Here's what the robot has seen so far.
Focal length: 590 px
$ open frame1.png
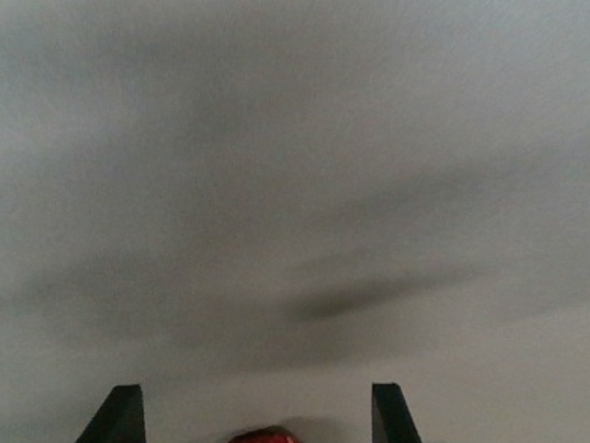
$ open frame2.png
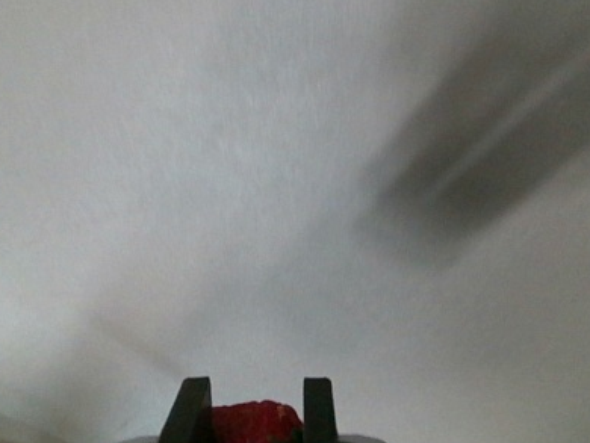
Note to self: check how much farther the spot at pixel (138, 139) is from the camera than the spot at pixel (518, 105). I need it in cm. 5.2 cm.
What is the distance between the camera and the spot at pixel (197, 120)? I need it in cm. 21.1 cm.
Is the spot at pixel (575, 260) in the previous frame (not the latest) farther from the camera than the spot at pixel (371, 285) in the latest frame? Nope.
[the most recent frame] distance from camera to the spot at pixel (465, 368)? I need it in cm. 23.9 cm.
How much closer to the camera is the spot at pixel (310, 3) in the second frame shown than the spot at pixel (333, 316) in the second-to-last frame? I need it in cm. 3.1 cm.
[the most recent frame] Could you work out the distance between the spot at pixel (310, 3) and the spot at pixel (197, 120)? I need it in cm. 6.1 cm.
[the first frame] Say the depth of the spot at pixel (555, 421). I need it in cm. 21.9 cm.
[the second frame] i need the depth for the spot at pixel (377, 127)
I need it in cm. 19.2 cm.
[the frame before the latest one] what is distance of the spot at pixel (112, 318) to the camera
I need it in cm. 21.1 cm.
